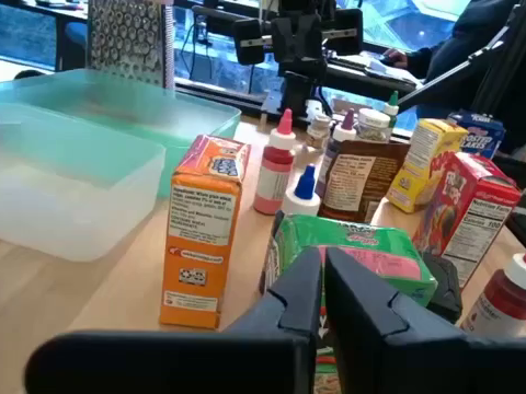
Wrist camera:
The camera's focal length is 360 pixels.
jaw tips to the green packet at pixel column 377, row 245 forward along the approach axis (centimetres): 5.7
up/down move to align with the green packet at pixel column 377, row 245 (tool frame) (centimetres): 2.3 down
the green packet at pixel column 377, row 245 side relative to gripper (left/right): right
